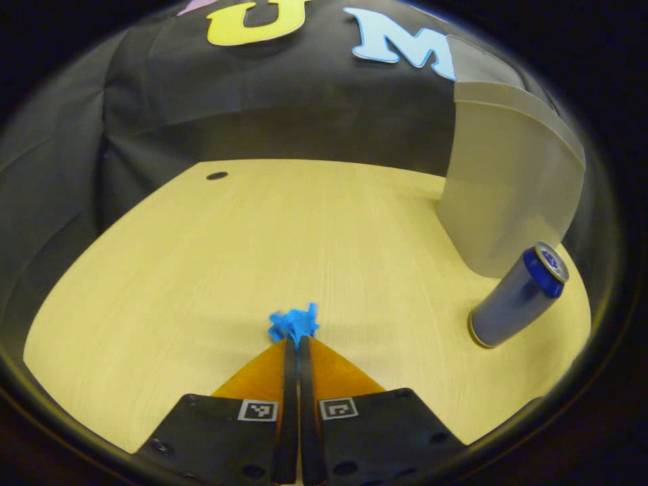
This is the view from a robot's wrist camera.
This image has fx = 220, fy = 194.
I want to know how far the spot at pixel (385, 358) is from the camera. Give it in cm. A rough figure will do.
17 cm
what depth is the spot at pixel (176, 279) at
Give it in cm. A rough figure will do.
21 cm
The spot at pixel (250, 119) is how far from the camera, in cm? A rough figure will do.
49 cm
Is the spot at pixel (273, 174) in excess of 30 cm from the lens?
Yep
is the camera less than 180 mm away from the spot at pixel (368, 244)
Nope
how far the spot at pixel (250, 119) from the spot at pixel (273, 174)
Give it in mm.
228 mm
